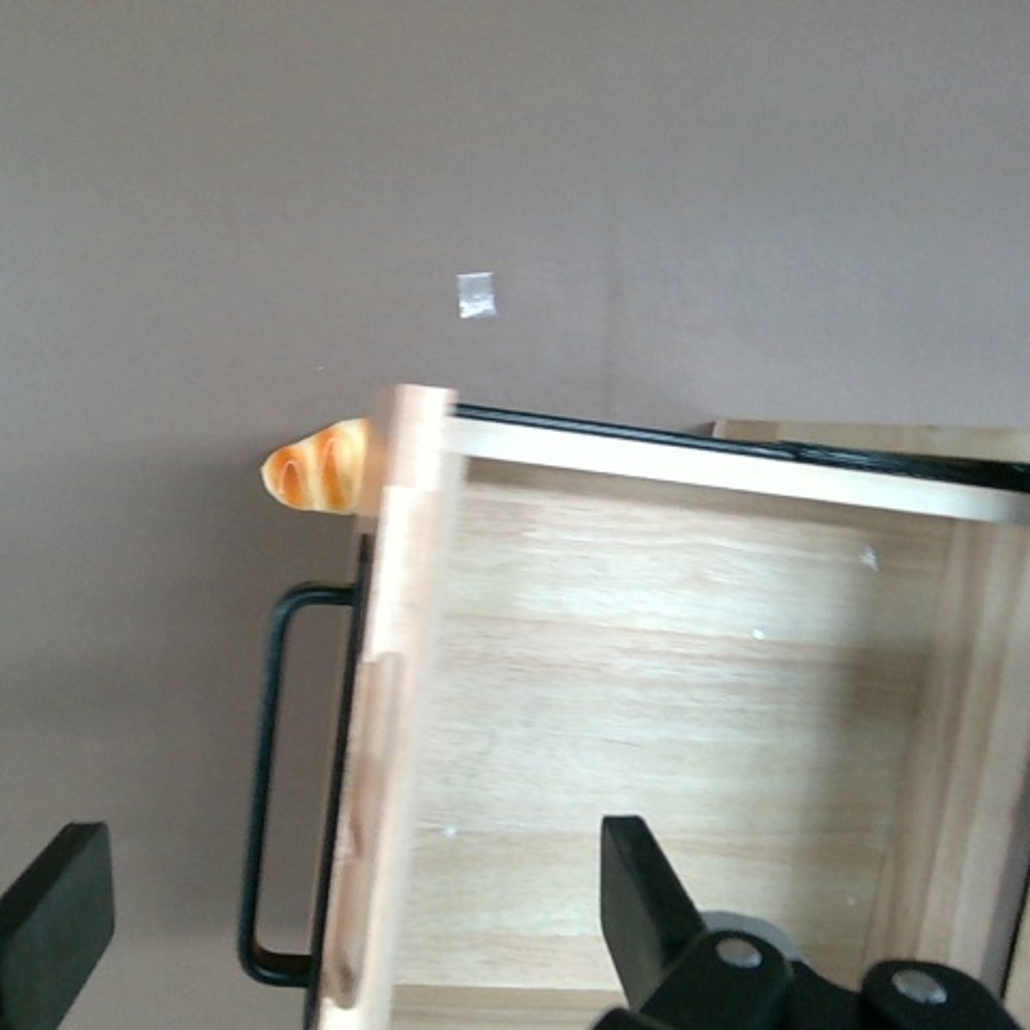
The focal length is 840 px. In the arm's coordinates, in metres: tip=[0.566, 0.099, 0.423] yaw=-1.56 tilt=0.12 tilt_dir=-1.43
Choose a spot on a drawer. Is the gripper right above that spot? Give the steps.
Drawer: pixel (784, 653)
Going straight down, the gripper lands at: (330, 608)
Offset right in the picture: about 0.217 m
Offset up in the picture: about -0.045 m
Picture right, in the arm's axes = (cos(yaw), sin(yaw)) = (cos(-1.56), sin(-1.56)) = (0.011, -1.000)
Picture up, in the arm's axes = (-sin(yaw), cos(yaw)) = (1.000, 0.011)
Move = offset right * picture right + offset up * picture up = 0.217 * (0.011, -1.000) + (-0.045) * (1.000, 0.011) = (-0.043, -0.217) m
Target = tip + move = (0.566, 0.099) + (-0.043, -0.217) = (0.523, -0.118) m
Distance to move = sqrt((-0.043)^2 + (-0.217)^2) = 0.221 m
Lined up (within 0.02 m)? 0.221 >= 0.02, so no
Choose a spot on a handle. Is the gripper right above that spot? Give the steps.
Handle: pixel (269, 966)
Going straight down, the gripper lands at: (330, 608)
Offset right in the picture: about -0.029 m
Offset up in the picture: about -0.149 m
Picture right, in the arm's axes = (cos(yaw), sin(yaw)) = (cos(-1.56), sin(-1.56)) = (0.011, -1.000)
Picture up, in the arm's axes = (-sin(yaw), cos(yaw)) = (1.000, 0.011)
Move = offset right * picture right + offset up * picture up = -0.029 * (0.011, -1.000) + (-0.149) * (1.000, 0.011) = (-0.149, 0.027) m
Target = tip + move = (0.566, 0.099) + (-0.149, 0.027) = (0.417, 0.126) m
Distance to move = sqrt((-0.149)^2 + 0.027^2) = 0.151 m
Lined up (within 0.02 m)? 0.151 >= 0.02, so no
